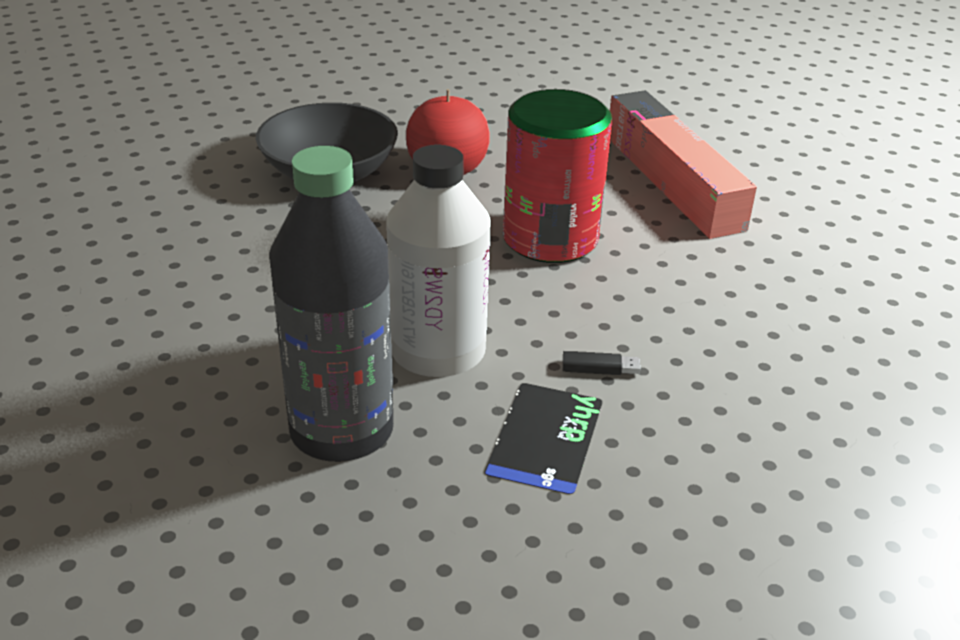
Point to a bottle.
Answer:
(332, 314)

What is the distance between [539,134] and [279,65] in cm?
43.2

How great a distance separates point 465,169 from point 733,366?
0.290m

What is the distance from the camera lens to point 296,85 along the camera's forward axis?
40.60 inches

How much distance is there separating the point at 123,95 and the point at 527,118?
45.8 centimetres

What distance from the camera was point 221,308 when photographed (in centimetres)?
74.2

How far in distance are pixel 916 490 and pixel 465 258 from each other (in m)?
0.296

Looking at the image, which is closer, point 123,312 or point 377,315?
point 377,315

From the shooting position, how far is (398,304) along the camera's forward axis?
66.8 cm

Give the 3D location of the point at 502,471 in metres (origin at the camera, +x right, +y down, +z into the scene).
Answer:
(0.013, 0.088, 0.621)

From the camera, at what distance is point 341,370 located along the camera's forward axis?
0.584 metres

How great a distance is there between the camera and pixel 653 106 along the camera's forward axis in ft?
3.014

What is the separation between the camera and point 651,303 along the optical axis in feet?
2.491

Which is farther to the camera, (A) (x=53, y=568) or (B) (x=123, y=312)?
(B) (x=123, y=312)

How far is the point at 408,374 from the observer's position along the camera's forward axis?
2.265 feet

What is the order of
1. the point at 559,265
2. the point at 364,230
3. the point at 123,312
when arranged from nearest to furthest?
the point at 364,230 < the point at 123,312 < the point at 559,265

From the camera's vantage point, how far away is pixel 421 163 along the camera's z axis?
62.1 centimetres

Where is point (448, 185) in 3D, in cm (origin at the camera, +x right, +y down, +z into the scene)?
(-1.8, -7.9, 62.4)
